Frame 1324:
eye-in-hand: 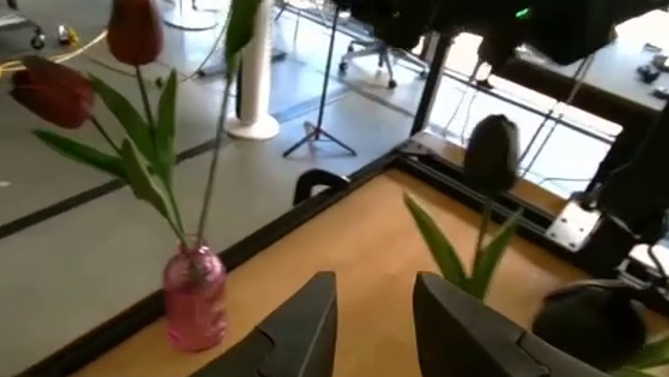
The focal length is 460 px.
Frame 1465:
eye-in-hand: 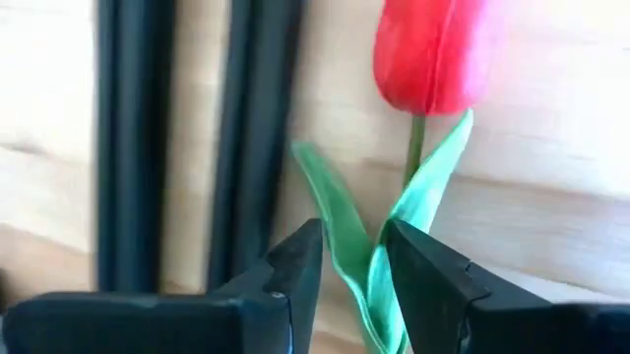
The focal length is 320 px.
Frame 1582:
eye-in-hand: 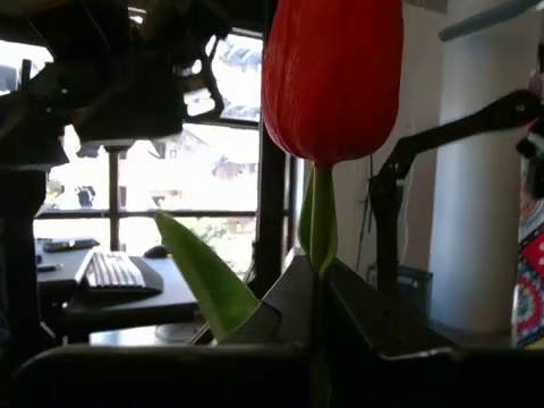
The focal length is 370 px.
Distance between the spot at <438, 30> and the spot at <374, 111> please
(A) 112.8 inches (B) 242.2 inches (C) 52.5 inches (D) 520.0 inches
A
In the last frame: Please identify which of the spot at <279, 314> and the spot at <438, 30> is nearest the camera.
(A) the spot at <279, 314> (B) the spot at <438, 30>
A
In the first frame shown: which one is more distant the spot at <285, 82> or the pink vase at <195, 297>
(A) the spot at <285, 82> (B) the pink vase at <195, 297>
A
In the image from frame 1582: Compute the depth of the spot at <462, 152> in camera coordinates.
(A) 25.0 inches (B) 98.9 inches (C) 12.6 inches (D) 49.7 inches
B
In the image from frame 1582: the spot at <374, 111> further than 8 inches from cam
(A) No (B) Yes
A
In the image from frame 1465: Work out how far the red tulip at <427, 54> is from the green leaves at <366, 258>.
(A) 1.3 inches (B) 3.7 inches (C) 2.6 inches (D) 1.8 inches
C
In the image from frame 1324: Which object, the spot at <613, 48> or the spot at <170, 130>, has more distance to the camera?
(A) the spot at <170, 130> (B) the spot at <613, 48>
B
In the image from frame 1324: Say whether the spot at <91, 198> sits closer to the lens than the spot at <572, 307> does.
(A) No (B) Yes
A
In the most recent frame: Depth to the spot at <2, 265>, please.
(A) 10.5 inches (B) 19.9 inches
B
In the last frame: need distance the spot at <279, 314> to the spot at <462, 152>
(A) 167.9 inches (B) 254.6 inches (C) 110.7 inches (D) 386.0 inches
C
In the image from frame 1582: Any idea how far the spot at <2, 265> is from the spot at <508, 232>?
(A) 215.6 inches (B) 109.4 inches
B
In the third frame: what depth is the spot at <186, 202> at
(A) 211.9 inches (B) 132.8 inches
B
